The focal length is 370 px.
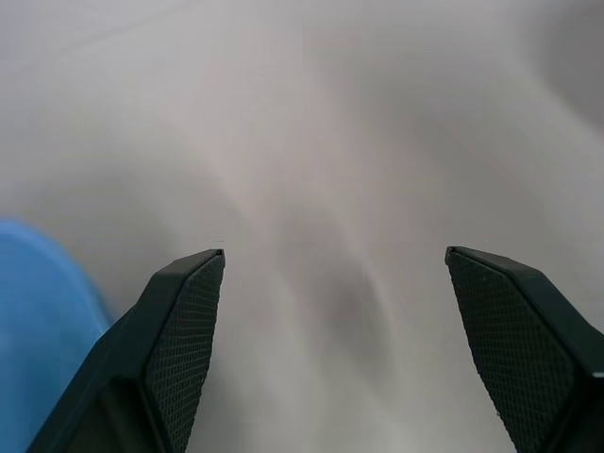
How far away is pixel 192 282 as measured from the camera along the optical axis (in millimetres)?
77

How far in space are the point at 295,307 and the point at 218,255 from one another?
0.179ft

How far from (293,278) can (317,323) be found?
20 millimetres

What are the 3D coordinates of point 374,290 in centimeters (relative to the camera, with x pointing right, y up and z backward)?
(2.8, -2.4, -14.4)

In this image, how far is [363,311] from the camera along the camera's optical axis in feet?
0.462

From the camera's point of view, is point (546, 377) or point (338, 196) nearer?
point (546, 377)

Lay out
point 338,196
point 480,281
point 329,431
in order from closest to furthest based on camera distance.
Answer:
point 480,281, point 329,431, point 338,196

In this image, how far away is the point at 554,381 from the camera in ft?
0.197

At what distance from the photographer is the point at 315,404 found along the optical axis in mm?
127

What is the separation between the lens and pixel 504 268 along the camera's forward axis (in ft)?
0.252

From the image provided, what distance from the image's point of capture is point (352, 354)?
0.441ft

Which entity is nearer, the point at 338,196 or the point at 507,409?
the point at 507,409

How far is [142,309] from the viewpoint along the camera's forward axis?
66 millimetres

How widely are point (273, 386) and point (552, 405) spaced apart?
90mm

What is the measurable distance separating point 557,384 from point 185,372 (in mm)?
65

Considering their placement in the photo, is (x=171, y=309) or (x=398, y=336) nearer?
(x=171, y=309)

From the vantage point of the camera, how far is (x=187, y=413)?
0.233ft

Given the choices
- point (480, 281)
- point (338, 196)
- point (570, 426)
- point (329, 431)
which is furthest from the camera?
point (338, 196)

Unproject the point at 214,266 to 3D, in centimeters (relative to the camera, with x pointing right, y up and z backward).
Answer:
(-2.2, -1.0, -9.4)

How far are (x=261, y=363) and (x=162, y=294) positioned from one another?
0.074 metres

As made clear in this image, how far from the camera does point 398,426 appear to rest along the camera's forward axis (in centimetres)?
12.0

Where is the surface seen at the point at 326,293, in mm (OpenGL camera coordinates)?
(9, -26, -145)

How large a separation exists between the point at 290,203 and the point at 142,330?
10.9 centimetres
